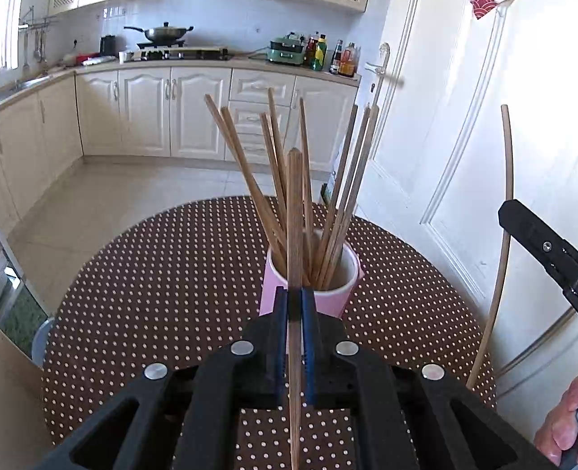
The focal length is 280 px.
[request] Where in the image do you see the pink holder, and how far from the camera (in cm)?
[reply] (349,283), 21.6 centimeters
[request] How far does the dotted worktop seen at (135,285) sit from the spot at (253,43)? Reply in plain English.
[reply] About 209.0 centimeters.
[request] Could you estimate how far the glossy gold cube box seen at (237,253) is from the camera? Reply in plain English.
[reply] No glossy gold cube box in view, so I can't say.
